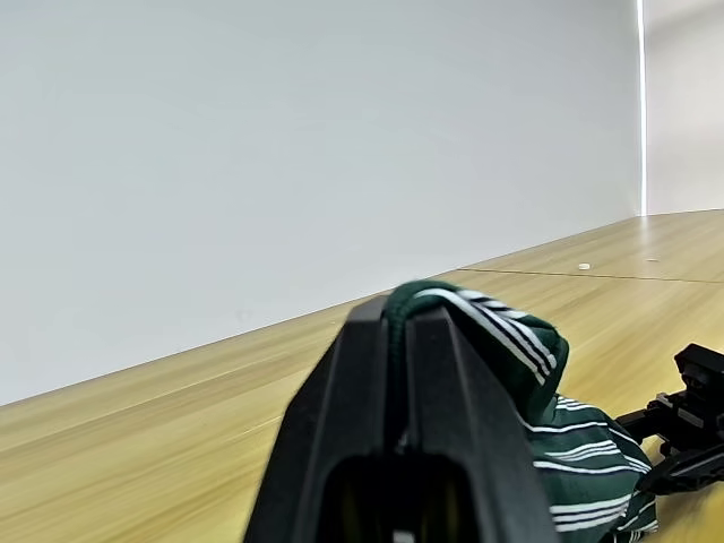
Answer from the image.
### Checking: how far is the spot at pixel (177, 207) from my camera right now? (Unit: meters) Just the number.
0.651

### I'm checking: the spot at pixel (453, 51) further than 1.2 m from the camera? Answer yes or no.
no

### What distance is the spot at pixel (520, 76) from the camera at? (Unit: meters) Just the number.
1.028

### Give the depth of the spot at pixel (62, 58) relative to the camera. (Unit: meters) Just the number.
0.547

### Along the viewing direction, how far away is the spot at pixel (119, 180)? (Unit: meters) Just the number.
0.604

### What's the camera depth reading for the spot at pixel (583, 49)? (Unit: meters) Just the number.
1.153

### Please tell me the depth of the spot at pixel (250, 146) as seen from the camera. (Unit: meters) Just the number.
0.692

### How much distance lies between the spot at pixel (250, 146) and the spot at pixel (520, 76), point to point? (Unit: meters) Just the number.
0.847

